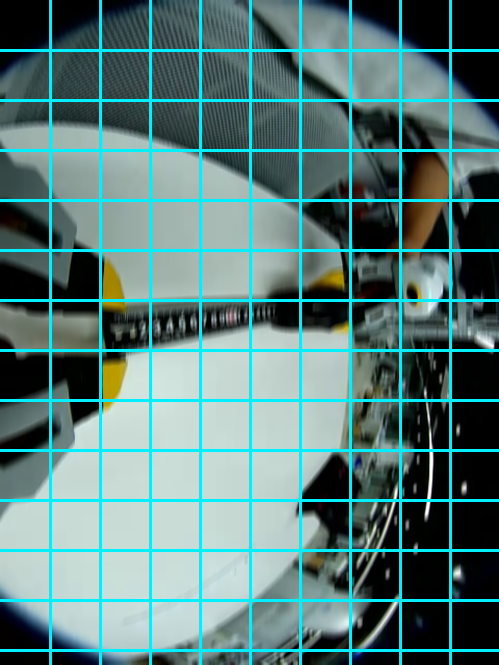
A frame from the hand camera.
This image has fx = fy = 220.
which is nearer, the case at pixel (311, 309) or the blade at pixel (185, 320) the blade
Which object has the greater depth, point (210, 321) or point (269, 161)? point (269, 161)
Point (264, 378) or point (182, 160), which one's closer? point (182, 160)
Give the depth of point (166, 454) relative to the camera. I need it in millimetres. 153 mm
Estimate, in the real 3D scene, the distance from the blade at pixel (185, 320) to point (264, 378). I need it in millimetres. 127 mm
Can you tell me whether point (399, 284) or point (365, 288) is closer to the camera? point (399, 284)
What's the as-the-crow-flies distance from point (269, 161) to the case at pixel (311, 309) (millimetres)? 219 mm
